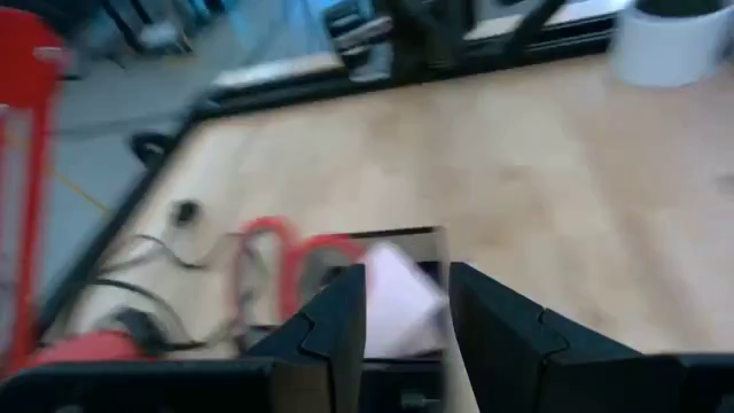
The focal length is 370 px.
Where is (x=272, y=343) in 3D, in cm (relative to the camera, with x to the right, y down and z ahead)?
(-1.6, 2.2, 6.2)

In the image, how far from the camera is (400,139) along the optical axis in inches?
17.72

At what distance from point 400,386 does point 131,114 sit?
338.3 centimetres

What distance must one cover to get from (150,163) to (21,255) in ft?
1.172

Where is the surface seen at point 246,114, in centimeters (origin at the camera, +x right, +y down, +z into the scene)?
(-19.9, -15.5, 59.4)

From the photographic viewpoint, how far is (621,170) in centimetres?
33.8

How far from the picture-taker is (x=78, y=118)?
307.6 cm

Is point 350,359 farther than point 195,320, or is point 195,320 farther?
point 195,320

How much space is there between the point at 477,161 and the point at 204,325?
0.310 metres

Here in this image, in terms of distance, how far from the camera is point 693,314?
241 mm

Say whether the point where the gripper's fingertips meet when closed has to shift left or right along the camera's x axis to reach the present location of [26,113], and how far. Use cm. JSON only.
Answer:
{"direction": "left", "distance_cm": 18.4}

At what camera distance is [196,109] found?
2.014ft

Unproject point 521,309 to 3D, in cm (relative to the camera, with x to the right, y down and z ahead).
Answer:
(3.0, 2.0, 7.3)

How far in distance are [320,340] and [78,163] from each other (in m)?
3.186

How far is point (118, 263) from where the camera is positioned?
0.414 meters

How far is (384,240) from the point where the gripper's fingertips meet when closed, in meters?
0.189

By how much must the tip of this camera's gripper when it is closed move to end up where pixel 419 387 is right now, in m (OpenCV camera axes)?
(0.021, 0.092, 0.123)

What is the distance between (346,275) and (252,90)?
0.593 meters

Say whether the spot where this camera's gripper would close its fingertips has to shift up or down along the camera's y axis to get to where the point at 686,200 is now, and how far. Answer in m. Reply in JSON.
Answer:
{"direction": "up", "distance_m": 0.028}

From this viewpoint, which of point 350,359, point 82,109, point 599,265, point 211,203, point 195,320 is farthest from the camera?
point 82,109

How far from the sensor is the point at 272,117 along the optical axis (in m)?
0.564

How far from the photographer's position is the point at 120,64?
3.784 m

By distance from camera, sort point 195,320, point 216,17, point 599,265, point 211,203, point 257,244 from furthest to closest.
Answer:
point 216,17 → point 211,203 → point 257,244 → point 195,320 → point 599,265

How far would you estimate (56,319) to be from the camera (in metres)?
0.367

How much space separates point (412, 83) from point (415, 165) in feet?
0.586

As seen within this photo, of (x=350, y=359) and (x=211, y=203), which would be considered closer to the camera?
(x=350, y=359)
